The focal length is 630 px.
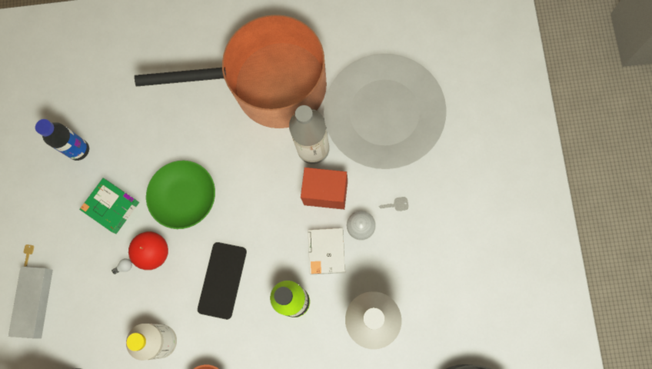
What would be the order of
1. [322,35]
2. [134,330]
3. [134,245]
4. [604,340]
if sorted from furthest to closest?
[604,340] → [322,35] → [134,245] → [134,330]

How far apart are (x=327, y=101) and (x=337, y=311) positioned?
0.42 metres

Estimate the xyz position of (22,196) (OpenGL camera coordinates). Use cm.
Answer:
(-62.9, -2.5, -130.8)

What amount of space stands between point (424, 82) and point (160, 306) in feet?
2.28

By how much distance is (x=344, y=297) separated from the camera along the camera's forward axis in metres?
1.22

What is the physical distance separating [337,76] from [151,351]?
0.65m

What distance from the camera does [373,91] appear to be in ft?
4.30

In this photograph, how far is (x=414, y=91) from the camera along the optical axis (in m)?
1.30

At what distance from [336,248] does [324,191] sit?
0.12 metres

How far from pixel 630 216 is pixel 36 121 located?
1.69m

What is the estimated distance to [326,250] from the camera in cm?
121.8

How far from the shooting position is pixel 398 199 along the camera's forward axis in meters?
1.25

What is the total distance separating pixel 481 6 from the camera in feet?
4.42

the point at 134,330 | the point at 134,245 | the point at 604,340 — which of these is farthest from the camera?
the point at 604,340

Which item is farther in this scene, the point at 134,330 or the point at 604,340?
the point at 604,340

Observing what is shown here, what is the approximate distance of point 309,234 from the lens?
1.23m

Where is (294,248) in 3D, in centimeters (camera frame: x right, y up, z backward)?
(-6.2, -12.7, -124.8)

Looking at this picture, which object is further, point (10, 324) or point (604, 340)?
point (604, 340)

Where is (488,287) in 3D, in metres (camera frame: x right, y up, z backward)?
(0.311, -0.196, -1.208)

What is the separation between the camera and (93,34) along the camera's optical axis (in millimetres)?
1387

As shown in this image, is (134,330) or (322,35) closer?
(134,330)

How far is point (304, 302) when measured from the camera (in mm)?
1120

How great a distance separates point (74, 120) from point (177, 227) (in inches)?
13.35
